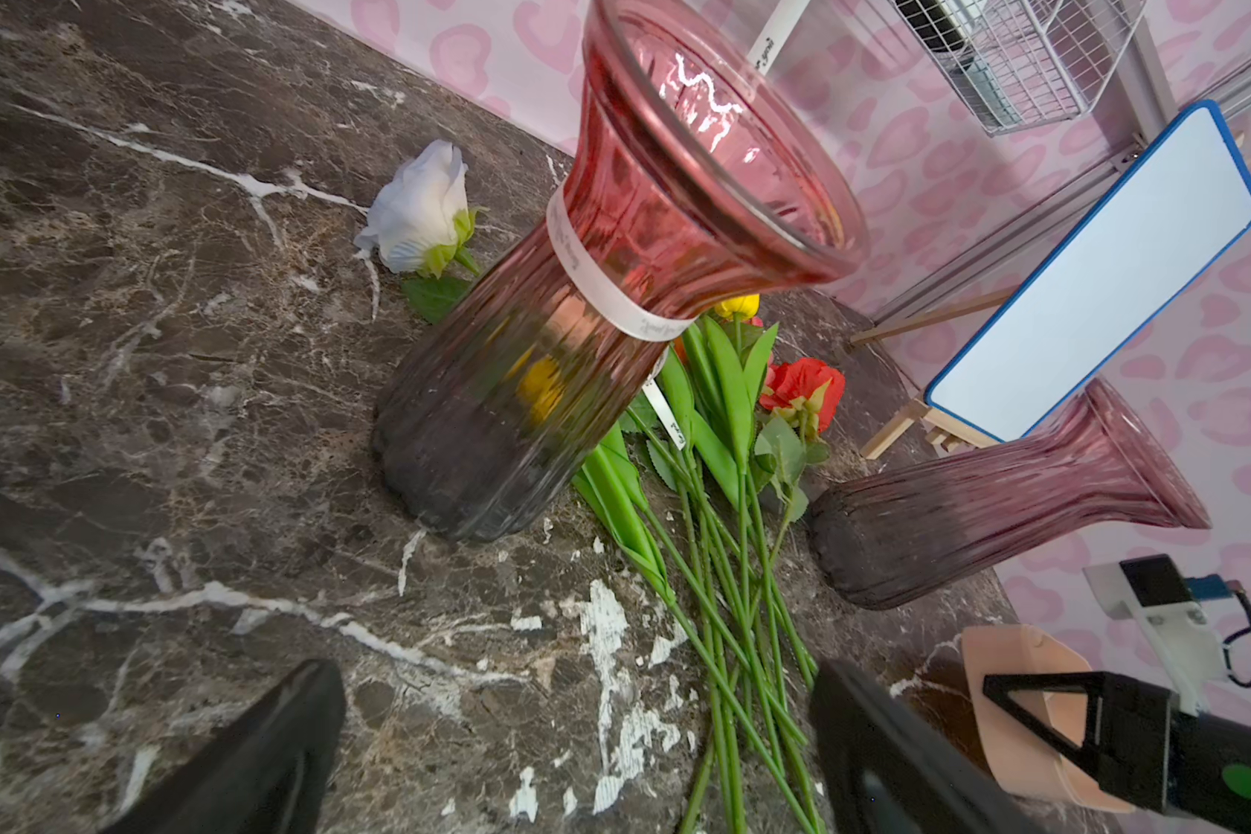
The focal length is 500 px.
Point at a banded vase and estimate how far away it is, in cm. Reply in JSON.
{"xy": [574, 342], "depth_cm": 16.5}
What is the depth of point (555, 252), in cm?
15.5
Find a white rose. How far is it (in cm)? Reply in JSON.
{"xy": [419, 211], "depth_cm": 27.9}
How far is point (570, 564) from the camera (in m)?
0.296
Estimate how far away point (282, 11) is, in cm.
37.9
